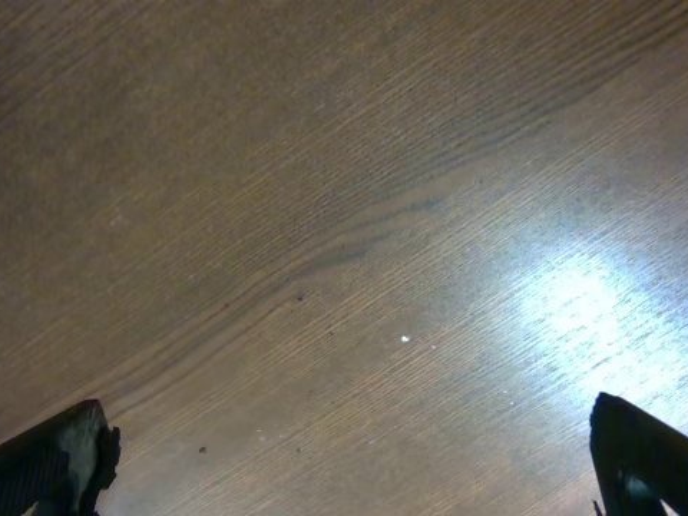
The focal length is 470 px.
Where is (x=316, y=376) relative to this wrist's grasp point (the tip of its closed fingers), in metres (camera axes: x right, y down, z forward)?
(-0.015, 0.038, 0.192)

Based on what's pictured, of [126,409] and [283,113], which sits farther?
[126,409]

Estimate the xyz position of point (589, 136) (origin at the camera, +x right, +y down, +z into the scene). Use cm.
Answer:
(14.1, -7.0, 26.9)

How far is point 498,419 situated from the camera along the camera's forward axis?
1.003 feet

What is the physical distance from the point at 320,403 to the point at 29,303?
0.592 ft

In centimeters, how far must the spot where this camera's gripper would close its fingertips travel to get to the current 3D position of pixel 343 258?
18.0

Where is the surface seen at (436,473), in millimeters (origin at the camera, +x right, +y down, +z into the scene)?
(61, 144, 311)

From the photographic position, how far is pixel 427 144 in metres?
0.262

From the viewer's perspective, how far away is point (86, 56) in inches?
9.32

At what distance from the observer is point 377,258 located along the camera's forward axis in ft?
0.899

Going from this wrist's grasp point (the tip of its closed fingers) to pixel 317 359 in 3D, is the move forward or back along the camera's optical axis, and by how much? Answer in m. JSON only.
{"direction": "forward", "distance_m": 0.189}

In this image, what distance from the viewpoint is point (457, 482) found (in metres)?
0.314

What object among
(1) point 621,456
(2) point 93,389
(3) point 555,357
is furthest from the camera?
(3) point 555,357

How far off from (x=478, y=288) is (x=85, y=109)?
0.243m

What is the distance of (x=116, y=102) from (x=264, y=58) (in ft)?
0.269

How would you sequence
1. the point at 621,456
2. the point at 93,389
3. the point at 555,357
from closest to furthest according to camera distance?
the point at 621,456
the point at 93,389
the point at 555,357

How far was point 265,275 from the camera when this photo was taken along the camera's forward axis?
270 millimetres

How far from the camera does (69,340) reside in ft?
0.877

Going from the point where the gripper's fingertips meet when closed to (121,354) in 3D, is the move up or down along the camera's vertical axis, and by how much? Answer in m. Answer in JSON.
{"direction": "down", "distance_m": 0.023}

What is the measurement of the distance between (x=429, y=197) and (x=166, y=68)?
0.521 feet

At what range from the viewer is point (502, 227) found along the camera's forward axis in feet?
0.907

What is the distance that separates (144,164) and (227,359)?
122mm

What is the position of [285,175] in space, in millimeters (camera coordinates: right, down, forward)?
(-32, -46, 259)

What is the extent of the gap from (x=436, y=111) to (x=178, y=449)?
25.6 cm

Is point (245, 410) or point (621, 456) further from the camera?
point (245, 410)

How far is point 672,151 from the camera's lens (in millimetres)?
276

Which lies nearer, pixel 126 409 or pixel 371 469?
pixel 126 409
